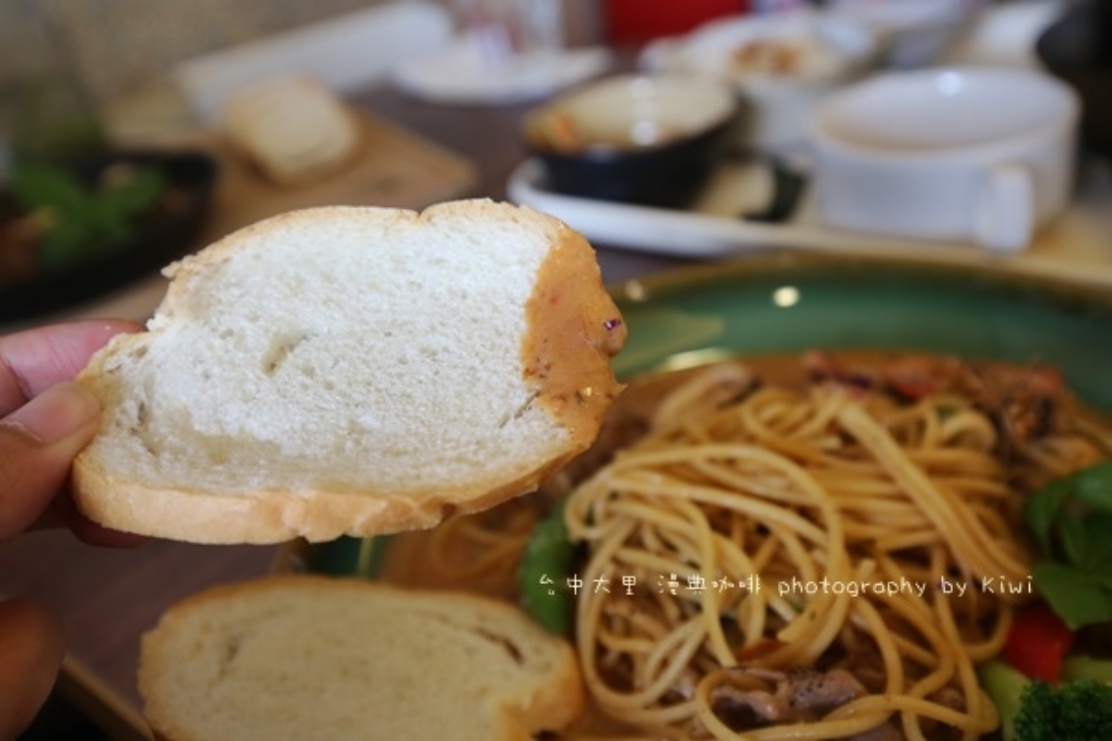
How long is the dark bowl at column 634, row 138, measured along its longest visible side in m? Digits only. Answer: 0.094
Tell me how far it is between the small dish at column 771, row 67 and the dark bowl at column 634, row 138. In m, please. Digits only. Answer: 0.083
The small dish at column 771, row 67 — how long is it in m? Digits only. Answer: 0.114
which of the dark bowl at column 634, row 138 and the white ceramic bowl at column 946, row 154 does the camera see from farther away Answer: dark bowl
